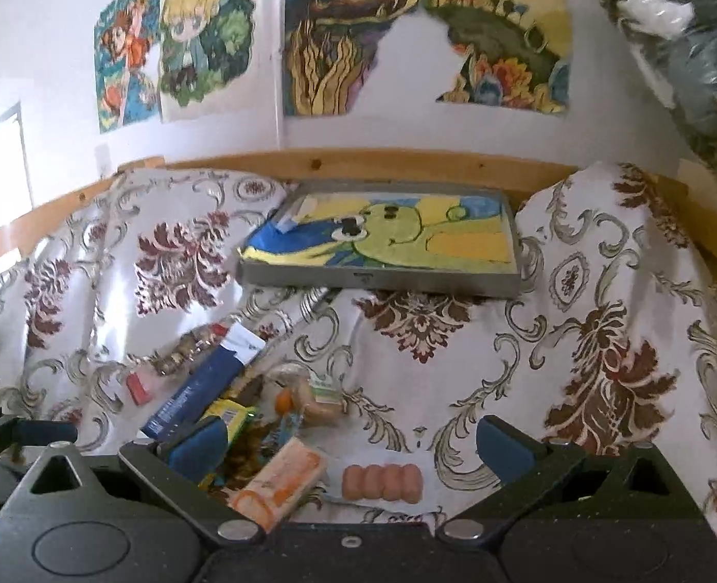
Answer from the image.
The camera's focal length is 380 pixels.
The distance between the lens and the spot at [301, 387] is 0.337 metres.
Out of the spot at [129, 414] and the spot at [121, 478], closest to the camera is the spot at [121, 478].
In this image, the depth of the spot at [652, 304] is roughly 0.291 metres.
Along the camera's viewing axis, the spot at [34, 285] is 0.400 metres out.
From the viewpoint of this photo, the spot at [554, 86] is 0.539 metres away.
